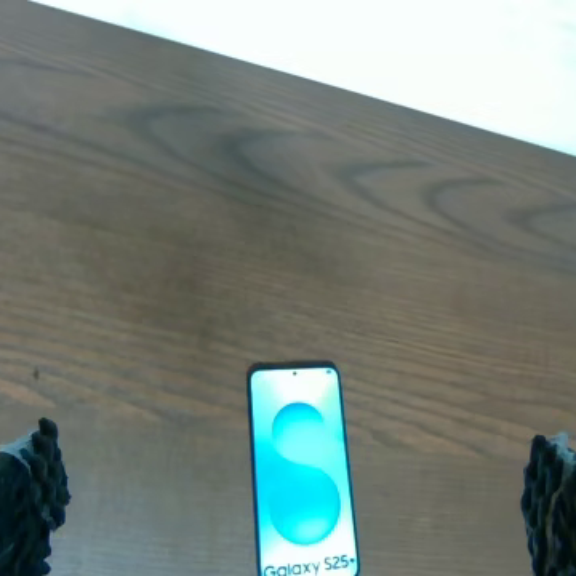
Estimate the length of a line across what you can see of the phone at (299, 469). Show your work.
Real size ≈ 7.3 cm
Edge pixels: (253, 473), (347, 466)
Apparent size = √((347 - 253)² + (473 - 466)²) = 94 px
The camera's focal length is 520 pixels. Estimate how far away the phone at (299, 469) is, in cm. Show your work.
Depth = focal length · real size / apparent size = 520 · 7.3 / 94 = 40.4 cm
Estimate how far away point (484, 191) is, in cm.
54.7
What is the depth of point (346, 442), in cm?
41.2
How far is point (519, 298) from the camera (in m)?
0.513
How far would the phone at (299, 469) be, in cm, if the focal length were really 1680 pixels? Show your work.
Depth = focal length · real size / apparent size = 1680 · 7.3 / 94 = 130.5 cm
